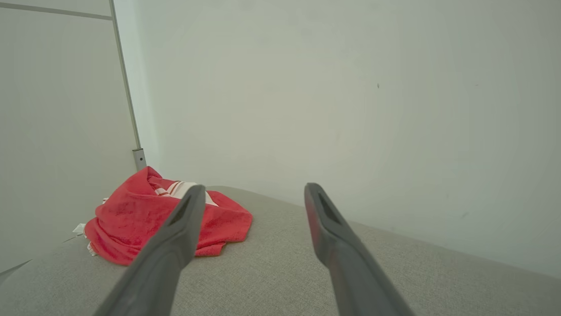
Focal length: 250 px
Between pixel x=316, y=71 and the garment at pixel x=142, y=221, which is nearer the lens?
garment at pixel x=142, y=221

How far apart, point to point, are the garment at pixel x=142, y=221 and pixel x=316, y=71 (cm)? Leave out the unit.
50.4

How far back from the lens is pixel x=536, y=167 (cm)? Leave out the unit.
42.5

Estimate depth: pixel x=139, y=31. Answer in cm. Leave out the unit.
105.9

